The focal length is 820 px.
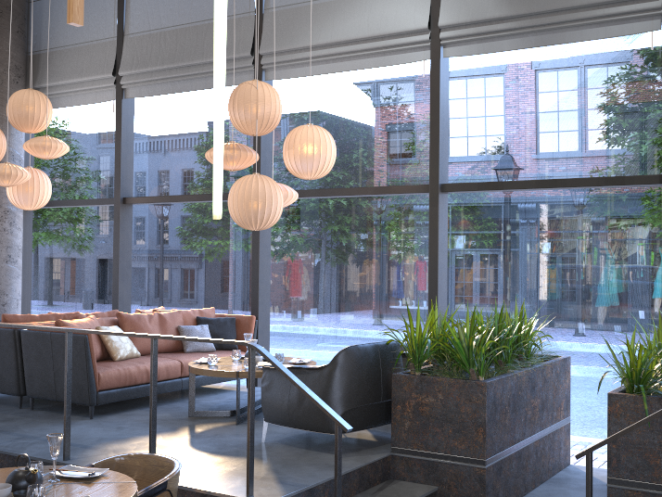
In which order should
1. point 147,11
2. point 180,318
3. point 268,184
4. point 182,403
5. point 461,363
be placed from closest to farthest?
point 461,363
point 268,184
point 182,403
point 180,318
point 147,11

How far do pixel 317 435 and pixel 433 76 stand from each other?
11.3ft

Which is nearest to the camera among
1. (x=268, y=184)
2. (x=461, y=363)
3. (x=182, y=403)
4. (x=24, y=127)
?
(x=461, y=363)

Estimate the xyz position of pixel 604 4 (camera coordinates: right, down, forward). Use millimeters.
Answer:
(2265, -2020, 6679)

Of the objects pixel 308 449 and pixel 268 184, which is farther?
pixel 268 184

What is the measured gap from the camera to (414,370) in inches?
222

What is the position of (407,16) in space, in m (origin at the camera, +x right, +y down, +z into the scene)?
(0.72, -2.18, 7.68)

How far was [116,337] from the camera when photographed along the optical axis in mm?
7483

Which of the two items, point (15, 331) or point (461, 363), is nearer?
point (461, 363)

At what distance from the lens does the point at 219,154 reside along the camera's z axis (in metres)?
3.32

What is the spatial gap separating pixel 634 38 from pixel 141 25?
5.62 metres

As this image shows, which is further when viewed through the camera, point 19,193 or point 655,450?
point 19,193

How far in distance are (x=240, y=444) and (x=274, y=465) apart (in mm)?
656

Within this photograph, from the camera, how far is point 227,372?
21.7ft

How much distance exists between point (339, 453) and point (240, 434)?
2109 millimetres

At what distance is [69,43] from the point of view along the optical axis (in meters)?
10.3

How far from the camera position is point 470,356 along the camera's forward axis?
17.7 feet

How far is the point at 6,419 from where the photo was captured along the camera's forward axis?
22.3 ft

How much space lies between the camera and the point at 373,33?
7843 mm

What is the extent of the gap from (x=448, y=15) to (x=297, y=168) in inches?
79.6

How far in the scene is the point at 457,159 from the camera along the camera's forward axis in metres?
7.61

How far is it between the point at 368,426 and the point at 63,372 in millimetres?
2767

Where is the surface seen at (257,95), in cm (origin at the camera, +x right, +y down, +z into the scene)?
(-62, -129, 698)
